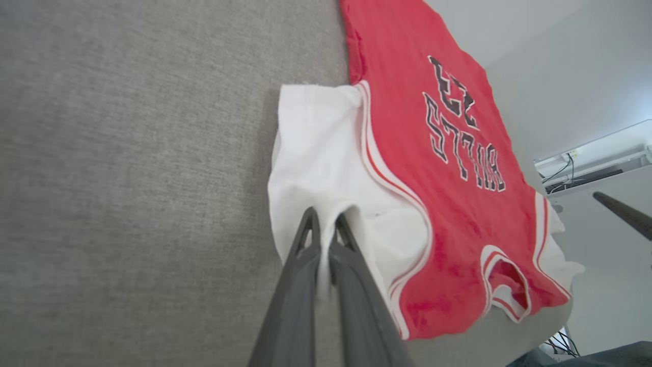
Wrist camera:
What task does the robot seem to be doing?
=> Handling or folding clothing
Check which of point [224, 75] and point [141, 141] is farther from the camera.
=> Point [224, 75].
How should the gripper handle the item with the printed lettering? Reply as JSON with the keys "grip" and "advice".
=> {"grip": "gentle pinch", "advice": "Grasp an edge of the fabric and move slowly to avoid pulling or bunching it."}
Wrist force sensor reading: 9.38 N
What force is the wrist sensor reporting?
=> 9.38 N
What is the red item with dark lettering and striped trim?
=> It is a sports jersey.
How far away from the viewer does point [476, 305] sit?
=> Roughly 0.167 m.
